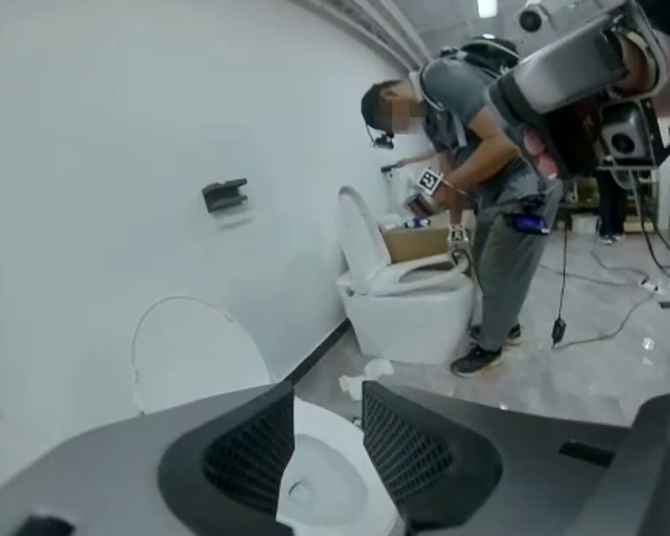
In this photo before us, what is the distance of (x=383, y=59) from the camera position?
233.6cm

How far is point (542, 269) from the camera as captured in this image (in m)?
1.728

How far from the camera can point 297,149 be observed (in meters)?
1.258

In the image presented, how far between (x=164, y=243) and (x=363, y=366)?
3.808 feet

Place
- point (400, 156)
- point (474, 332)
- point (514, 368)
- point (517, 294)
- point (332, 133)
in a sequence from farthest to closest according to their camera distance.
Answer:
point (400, 156), point (332, 133), point (474, 332), point (514, 368), point (517, 294)

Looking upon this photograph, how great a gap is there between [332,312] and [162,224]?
110.9 cm

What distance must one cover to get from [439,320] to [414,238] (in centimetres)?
51.6

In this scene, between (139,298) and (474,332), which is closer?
(139,298)

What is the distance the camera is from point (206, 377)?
1.834ft

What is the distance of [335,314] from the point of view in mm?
1562

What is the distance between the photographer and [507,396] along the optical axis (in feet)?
2.735

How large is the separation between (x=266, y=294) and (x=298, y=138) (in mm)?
919

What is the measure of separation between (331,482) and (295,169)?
140.4 centimetres

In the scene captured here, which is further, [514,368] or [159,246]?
[514,368]

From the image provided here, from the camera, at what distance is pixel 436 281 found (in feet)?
3.749

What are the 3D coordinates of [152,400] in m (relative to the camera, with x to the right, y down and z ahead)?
(-0.442, 0.324, 0.428)

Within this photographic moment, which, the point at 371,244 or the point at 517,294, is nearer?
the point at 517,294

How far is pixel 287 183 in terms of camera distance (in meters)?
1.212

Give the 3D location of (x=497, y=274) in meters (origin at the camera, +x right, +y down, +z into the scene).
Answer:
(0.663, 0.024, 0.846)

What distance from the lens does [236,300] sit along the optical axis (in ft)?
3.228

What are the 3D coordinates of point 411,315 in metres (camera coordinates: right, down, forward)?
(0.370, 0.231, 1.090)

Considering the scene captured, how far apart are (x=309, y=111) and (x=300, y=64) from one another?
1.199ft

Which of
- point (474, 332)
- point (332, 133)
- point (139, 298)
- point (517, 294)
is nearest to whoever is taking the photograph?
point (139, 298)
